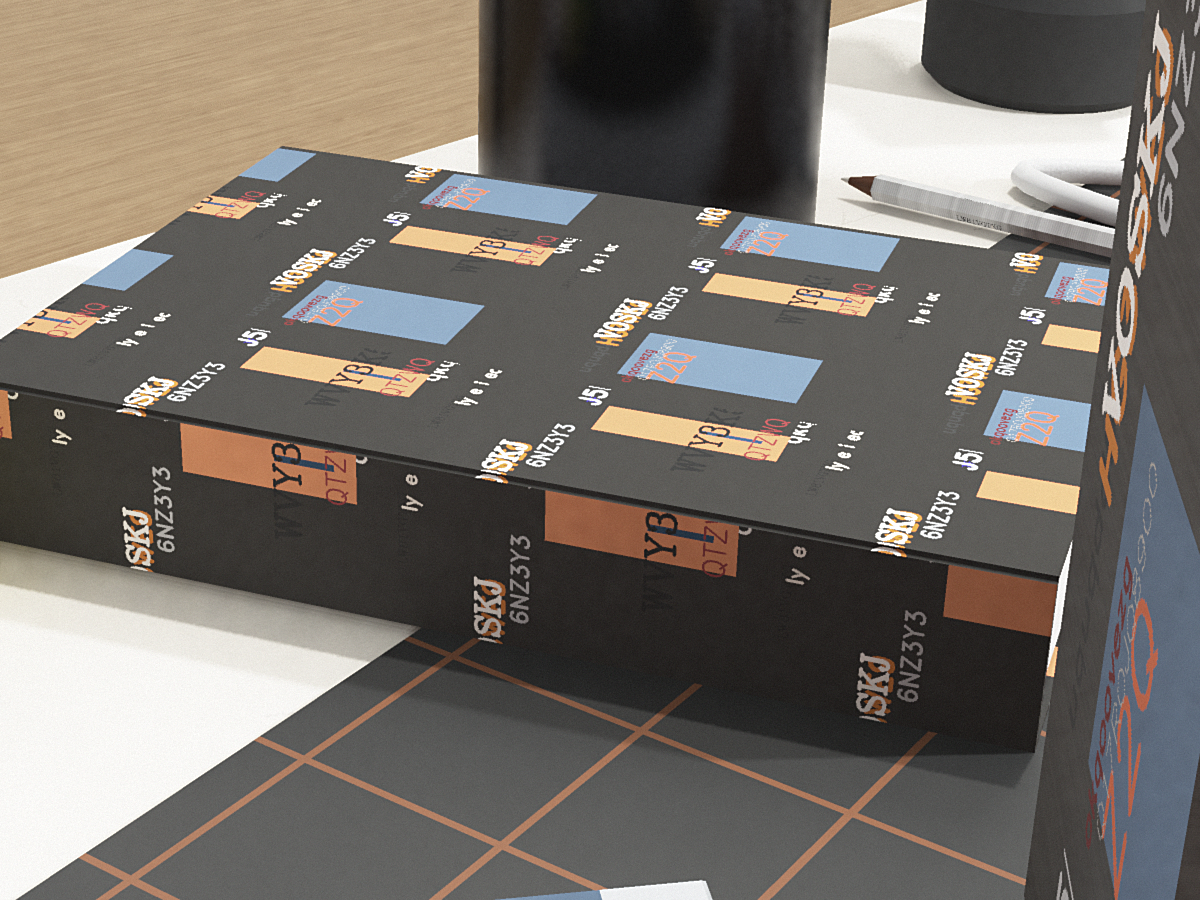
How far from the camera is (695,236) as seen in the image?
491 mm

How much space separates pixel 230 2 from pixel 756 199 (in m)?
3.53

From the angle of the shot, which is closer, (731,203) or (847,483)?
(847,483)

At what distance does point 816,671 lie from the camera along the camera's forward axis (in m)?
0.38

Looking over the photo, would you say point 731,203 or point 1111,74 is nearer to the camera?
point 731,203

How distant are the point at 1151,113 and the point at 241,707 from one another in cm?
18.7

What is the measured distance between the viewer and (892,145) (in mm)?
654

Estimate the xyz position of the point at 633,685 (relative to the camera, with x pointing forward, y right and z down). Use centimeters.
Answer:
(39.2, 0.6, 4.0)

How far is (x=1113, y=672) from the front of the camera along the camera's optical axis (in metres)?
0.28

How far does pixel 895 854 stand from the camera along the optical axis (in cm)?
35.1

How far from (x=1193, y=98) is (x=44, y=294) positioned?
35.0cm

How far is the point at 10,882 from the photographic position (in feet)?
1.12

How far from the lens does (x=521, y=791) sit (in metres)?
0.36

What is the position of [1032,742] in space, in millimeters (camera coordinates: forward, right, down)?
(376, 71, 48)

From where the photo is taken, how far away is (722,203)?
1.799ft

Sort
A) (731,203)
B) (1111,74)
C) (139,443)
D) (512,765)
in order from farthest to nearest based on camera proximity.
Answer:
(1111,74) → (731,203) → (139,443) → (512,765)

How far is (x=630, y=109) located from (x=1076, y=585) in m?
0.25

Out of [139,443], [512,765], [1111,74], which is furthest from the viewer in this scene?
[1111,74]

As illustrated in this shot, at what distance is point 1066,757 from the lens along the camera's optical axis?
309 millimetres

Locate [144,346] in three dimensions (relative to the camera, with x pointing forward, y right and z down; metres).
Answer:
(0.432, -0.085, -0.019)

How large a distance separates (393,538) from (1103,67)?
1.158 feet

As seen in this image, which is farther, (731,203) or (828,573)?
(731,203)

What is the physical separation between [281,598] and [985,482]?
12.7 centimetres
